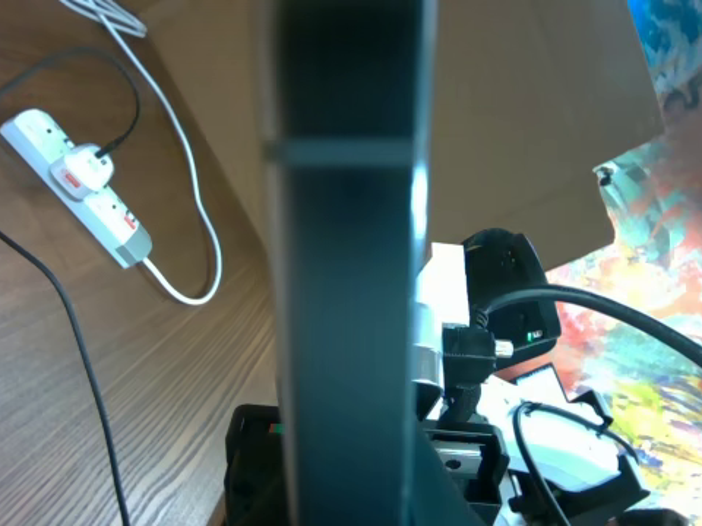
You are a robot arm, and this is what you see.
Query: Of the surface at (88, 279) and the surface at (258, 195), which one is farther from the camera?
Result: The surface at (258, 195)
Query: Of the surface at (566, 122) and the surface at (66, 78), which one is farther from the camera?
Result: The surface at (566, 122)
Query: Of the surface at (72, 237) and the surface at (670, 151), which one is farther from the camera?
Result: The surface at (670, 151)
Query: Work out how far the surface at (334, 307) is from the camera's viewpoint. No need to be exact.
Result: 6 cm
Query: Tell me the distance between the surface at (66, 78) and the surface at (72, 237). No need to be exact.
Result: 25 cm
